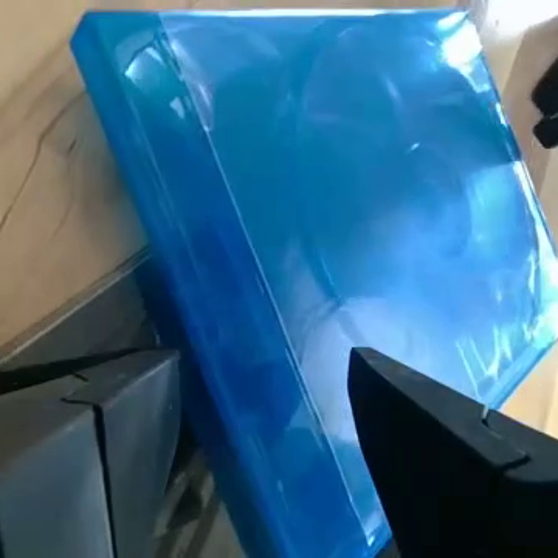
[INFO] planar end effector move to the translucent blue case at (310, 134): Right 13 millimetres / up 45 millimetres
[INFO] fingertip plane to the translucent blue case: 49 millimetres
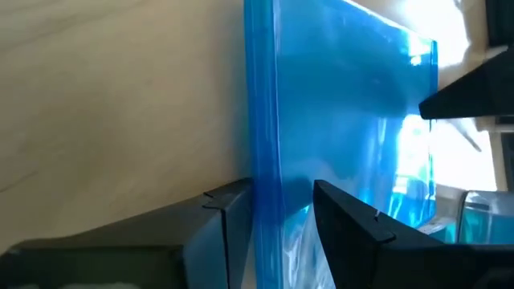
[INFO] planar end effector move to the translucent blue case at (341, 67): Right 31 millimetres / up 46 millimetres
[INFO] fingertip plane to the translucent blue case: 44 millimetres
